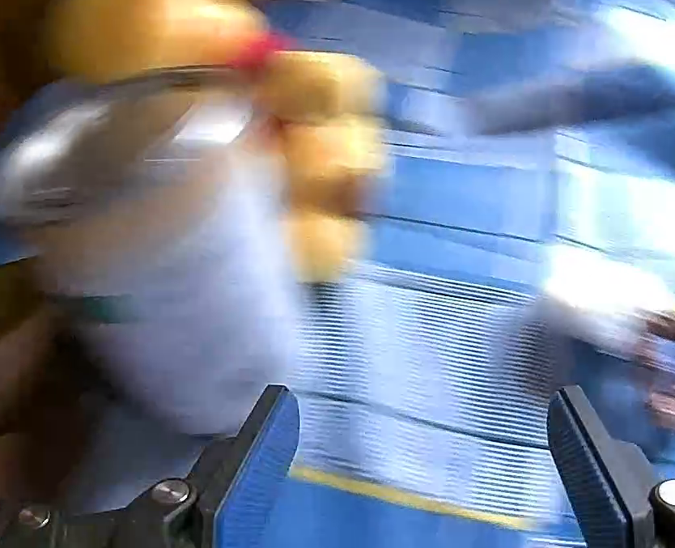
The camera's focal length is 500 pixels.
Q1. Find the distance between the surface at (312,152) and the camera.
[A] 51.7 centimeters
[B] 30.4 centimeters
[C] 10.5 centimeters
[D] 17.9 centimeters
A1. B

Q2. Give the depth of the surface at (272,125) relative to the camera.
[A] 28.1 centimeters
[B] 46.1 centimeters
A2. A

Q3. If I'm looking through this camera, how far away is the surface at (357,146)?
[A] 59.8 centimeters
[B] 31.8 centimeters
A3. B

Q4. Let me know the depth of the surface at (28,10).
[A] 201.7 centimeters
[B] 104.0 centimeters
[C] 53.6 centimeters
A4. B

Q5. From where this photo was taken, how far away is the surface at (95,290)?
[A] 19.1 centimeters
[B] 30.9 centimeters
A5. A

